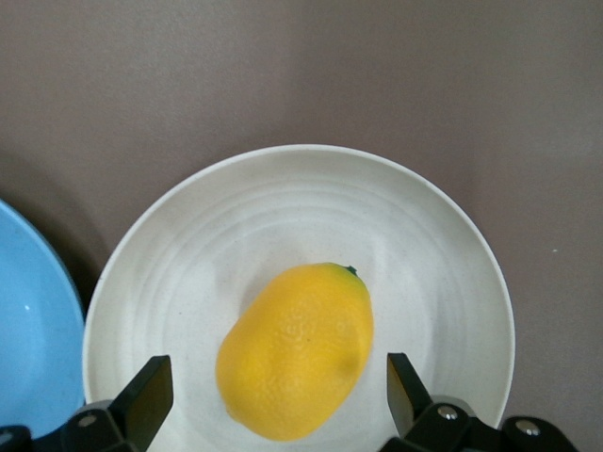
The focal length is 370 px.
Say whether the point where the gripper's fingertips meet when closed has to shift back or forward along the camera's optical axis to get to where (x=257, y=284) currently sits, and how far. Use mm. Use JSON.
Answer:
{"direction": "forward", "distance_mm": 30}

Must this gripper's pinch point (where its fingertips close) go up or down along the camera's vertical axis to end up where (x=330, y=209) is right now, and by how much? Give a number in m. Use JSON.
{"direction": "up", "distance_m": 0.069}

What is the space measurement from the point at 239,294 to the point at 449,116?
0.153 metres

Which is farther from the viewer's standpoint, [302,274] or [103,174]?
[103,174]

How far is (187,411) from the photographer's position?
0.200 m

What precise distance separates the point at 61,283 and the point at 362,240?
0.155 meters

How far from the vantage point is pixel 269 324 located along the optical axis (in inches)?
6.22

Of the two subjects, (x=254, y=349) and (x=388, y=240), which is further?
(x=388, y=240)

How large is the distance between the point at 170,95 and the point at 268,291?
0.380ft

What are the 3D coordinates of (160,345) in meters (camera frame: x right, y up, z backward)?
(-0.076, -0.062, -0.192)

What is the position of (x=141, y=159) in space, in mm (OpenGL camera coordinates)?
(-87, 37, -195)

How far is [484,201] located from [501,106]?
2.15 inches

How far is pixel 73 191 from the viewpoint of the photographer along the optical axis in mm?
194

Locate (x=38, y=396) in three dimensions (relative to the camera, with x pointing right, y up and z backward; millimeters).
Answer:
(-144, -92, -196)

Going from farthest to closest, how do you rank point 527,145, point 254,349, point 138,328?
point 527,145, point 138,328, point 254,349

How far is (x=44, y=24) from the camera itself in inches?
7.26

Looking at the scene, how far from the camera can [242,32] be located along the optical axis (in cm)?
19.2

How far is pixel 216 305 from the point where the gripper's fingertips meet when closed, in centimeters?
4.9

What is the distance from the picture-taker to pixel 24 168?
0.191 m

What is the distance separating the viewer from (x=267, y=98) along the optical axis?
0.197m

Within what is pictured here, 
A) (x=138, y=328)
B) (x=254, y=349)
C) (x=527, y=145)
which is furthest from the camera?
(x=527, y=145)

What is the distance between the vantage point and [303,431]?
6.27 inches

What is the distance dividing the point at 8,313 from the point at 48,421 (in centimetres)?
6.1

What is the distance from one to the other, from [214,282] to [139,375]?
66 mm

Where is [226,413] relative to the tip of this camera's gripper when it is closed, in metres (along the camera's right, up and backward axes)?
(-0.033, -0.046, -0.042)

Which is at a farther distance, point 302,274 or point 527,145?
point 527,145

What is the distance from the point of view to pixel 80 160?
0.633 feet
